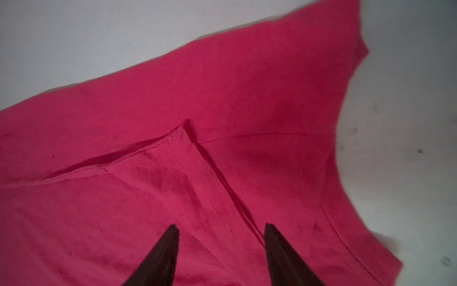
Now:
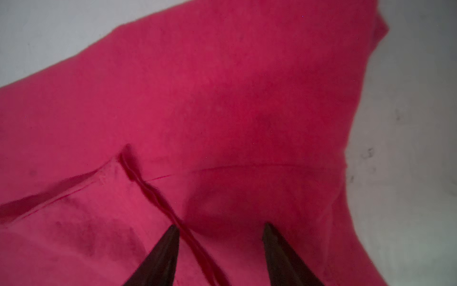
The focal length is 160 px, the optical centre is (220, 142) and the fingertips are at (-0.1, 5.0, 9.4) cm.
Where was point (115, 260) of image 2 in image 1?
[175, 194]
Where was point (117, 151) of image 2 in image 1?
[180, 123]
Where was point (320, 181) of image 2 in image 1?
[318, 145]
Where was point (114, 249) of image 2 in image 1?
[175, 187]
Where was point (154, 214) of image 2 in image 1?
[204, 166]
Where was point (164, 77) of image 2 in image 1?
[219, 76]
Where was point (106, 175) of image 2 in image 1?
[174, 137]
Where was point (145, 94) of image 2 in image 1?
[204, 85]
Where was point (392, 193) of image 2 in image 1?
[369, 158]
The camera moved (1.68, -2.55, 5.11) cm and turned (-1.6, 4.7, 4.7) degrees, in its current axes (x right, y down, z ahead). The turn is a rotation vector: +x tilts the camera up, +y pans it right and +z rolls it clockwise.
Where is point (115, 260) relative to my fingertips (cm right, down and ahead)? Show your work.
Same point in image 1: (175, 194)
Lens distortion: small
Corrected for the turn = (175, 194) rotated by (1.6, -4.7, -4.7) degrees = (165, 194)
Parallax in y = 194 - 260 = -66 px
Pixels from centre = 194 - 142 = 52 px
Depth = (focal length * move down - pixels from centre * move ahead) / parallax = (160 * (-2.55) - 52 * 5.11) / (-66) = (-408 - 265.72) / (-66) = -673.72 / (-66) = 10.2 cm
Right of the camera ~ -6.7 cm
Down from the camera ~ 7.1 cm
From the fingertips = (right, down, depth) - fingertips = (-6.7, 7.1, 10.2) - (-0.1, 5.0, 9.4) = (-6.6, 2.1, 0.8) cm
Between the fingers? no
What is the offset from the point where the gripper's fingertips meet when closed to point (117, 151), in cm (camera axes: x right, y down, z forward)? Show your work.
Same point in image 1: (180, 123)
Lens distortion: small
Corrected for the turn = (180, 123) rotated by (1.6, -4.7, -4.7) degrees = (164, 122)
Parallax in x = 164 - 117 = 47 px
Pixels from centre = 164 - 220 = -56 px
Depth = (focal length * move right - pixels from centre * move ahead) / parallax = (160 * 1.68 - (-56) * 5.11) / 47 = (268.8 - (-286.16)) / 47 = 554.96 / 47 = 11.8 cm
Right of the camera = (x - centre x) * depth / focal length = (117 - 220) * 11.8 / 160 = -7.6 cm
Down from the camera = (y - centre y) * depth / focal length = (151 - 142) * 11.8 / 160 = 0.7 cm
From the fingertips = (right, down, depth) - fingertips = (-7.6, 0.7, 11.8) - (-0.1, 5.0, 9.4) = (-7.5, -4.3, 2.4) cm
Between the fingers? no
